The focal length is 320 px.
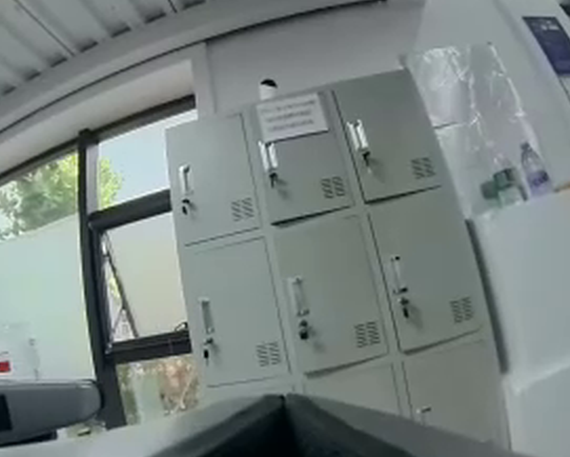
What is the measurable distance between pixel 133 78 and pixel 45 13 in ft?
2.19

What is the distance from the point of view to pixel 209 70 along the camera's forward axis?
1.69m

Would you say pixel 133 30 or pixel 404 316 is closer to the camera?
pixel 404 316

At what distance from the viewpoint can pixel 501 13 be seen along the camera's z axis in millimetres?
1549

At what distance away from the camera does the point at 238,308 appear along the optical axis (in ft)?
3.07

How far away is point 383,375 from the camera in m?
0.84

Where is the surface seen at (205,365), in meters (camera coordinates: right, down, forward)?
(-0.246, 0.420, 0.910)

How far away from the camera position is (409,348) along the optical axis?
33.17 inches

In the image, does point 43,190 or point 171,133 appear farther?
point 43,190

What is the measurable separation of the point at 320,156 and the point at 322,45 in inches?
40.93

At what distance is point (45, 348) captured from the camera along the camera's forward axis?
1.82 m

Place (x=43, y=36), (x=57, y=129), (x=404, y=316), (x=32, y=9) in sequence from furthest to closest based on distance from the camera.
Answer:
(x=57, y=129)
(x=43, y=36)
(x=32, y=9)
(x=404, y=316)

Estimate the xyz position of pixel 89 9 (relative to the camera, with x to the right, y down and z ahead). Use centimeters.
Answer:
(-112.6, -127.9, 146.3)

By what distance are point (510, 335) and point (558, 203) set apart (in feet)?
1.44

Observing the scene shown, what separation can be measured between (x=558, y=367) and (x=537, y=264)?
1.034 ft

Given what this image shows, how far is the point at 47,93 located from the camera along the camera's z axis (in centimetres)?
171.6

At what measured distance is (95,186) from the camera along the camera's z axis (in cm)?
197.2

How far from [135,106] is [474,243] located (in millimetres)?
2103

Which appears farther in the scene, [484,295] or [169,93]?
[169,93]

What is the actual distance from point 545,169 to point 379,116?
58.9 cm

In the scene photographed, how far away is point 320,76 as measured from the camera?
161.0 cm

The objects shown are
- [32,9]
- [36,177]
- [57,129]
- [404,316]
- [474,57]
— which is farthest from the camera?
[36,177]

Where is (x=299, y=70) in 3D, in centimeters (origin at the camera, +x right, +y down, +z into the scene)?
(8.1, -86.1, 163.4)
